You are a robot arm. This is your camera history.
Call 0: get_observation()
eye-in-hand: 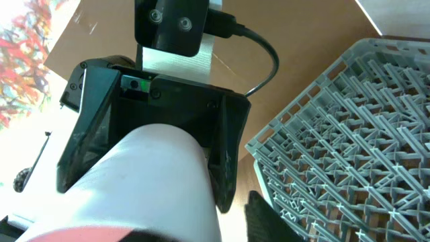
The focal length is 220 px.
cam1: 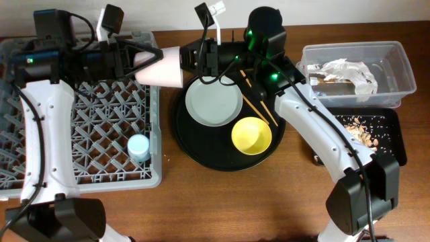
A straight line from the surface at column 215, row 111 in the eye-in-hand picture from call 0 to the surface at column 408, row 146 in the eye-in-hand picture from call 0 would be 18.1 inches long.
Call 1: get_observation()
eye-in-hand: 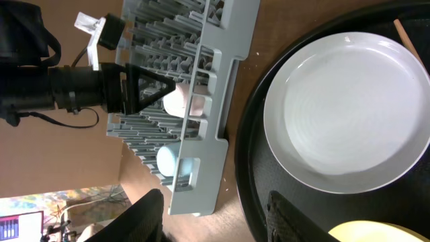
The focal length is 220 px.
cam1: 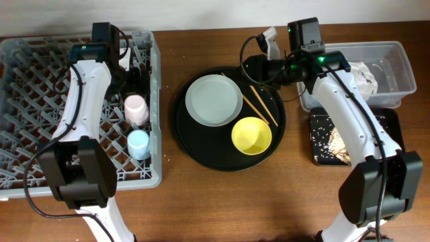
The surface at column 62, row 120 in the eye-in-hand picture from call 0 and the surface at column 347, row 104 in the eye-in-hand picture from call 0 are 22.6 inches apart.
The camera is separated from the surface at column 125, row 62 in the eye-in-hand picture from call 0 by 10.3 inches.
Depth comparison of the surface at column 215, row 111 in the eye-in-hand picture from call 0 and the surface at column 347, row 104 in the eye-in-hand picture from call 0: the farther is the surface at column 347, row 104 in the eye-in-hand picture from call 0.
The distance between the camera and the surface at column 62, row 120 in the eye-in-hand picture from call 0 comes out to 9.3 inches.
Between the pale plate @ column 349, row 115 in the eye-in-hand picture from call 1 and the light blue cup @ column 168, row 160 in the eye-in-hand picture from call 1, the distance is 11.4 inches.
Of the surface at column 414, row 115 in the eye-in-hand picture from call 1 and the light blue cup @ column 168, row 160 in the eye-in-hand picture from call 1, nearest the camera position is the surface at column 414, row 115 in the eye-in-hand picture from call 1.
